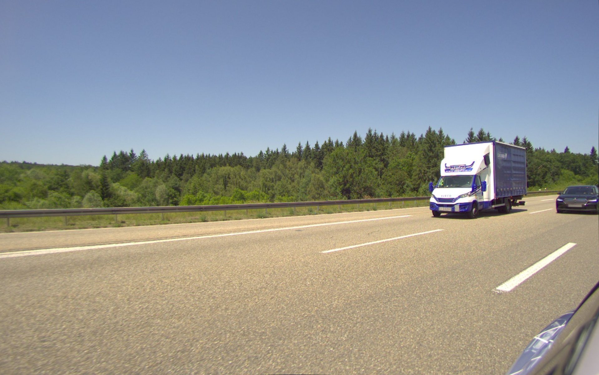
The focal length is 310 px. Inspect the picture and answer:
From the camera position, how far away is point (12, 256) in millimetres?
6447

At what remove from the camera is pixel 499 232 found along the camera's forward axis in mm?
10002

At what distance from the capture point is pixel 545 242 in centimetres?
812

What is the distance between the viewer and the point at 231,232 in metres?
10.1

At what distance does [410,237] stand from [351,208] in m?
13.1

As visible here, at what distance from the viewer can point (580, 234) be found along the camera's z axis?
9.48m

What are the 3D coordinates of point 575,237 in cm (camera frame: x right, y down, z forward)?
(798, 148, 884)

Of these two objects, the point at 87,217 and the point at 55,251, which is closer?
the point at 55,251

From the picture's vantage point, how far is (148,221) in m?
15.1

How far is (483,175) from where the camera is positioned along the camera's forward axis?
15.9 m

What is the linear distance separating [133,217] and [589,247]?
17297mm

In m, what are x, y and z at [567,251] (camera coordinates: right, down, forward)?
(6.13, 1.47, 6.98)

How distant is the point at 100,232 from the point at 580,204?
78.3 feet

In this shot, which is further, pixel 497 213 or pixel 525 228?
pixel 497 213

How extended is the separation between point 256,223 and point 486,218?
34.9 ft

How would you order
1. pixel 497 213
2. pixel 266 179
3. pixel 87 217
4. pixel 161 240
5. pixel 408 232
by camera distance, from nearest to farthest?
pixel 161 240, pixel 408 232, pixel 87 217, pixel 497 213, pixel 266 179

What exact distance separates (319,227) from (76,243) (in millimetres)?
7265

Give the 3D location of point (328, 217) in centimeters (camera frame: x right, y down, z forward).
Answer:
(164, 164, 1547)

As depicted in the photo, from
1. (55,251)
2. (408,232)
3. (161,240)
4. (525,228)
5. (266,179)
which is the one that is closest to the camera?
(55,251)

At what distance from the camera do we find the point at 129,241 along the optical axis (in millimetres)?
8280

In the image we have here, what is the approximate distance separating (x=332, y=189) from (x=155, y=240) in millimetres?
68966

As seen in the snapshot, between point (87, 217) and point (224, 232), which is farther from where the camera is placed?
point (87, 217)

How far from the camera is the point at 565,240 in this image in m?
8.51
